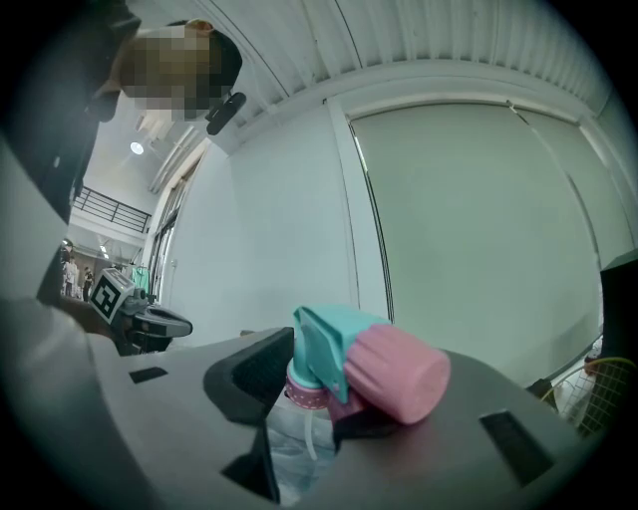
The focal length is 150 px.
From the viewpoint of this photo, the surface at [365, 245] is 0.562 metres away.
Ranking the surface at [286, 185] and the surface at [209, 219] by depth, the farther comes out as the surface at [209, 219].
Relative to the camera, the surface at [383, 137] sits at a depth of 0.883 metres.
